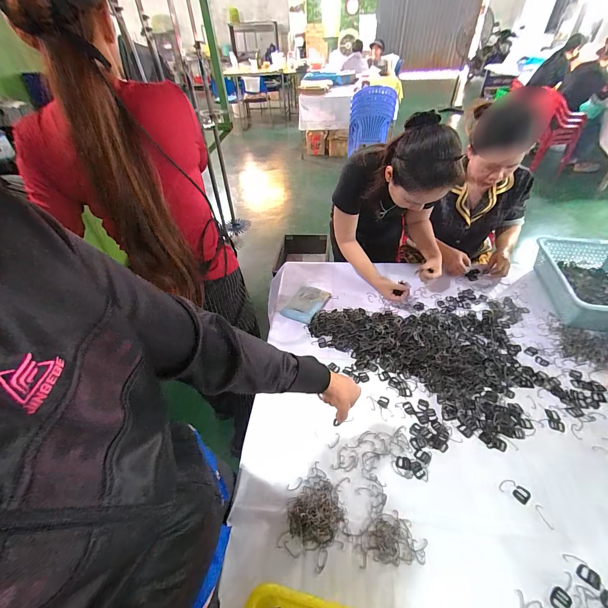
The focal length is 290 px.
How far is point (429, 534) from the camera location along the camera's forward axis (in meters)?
0.574

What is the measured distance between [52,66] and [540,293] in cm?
145.7

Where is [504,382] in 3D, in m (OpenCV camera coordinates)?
(0.553, 0.215, 0.810)

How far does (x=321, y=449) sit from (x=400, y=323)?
1.568 feet

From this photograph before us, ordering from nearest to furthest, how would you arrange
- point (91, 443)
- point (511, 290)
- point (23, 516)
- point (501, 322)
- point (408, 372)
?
point (23, 516) → point (91, 443) → point (408, 372) → point (501, 322) → point (511, 290)

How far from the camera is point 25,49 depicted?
110.9cm

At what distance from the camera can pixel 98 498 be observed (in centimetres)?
20.6

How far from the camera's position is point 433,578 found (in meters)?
0.529

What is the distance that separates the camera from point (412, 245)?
1428mm

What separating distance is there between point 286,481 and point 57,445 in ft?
1.846

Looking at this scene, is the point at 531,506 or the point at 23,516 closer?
the point at 23,516

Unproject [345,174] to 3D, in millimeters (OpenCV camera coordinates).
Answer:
(134, -418, 949)

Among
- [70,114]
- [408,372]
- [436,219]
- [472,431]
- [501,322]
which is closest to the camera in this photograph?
[70,114]

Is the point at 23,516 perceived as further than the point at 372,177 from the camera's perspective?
No

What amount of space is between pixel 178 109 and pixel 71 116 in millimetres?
201

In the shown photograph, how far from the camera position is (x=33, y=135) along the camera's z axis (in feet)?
1.883

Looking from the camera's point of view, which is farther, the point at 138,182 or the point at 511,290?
the point at 511,290

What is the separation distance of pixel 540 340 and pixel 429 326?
33.4 centimetres

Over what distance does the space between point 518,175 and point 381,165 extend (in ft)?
2.348

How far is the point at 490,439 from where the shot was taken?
70.0 centimetres

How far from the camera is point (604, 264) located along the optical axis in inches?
45.24

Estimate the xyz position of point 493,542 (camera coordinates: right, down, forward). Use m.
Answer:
(0.361, 0.455, 0.562)

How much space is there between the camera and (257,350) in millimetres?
421
